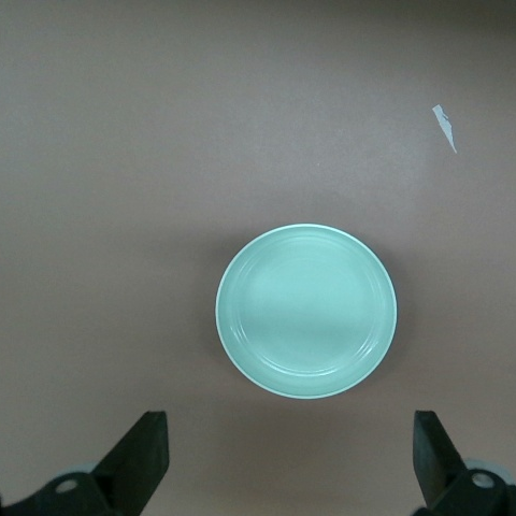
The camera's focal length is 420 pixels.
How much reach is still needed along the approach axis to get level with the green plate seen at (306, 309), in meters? 0.313 m
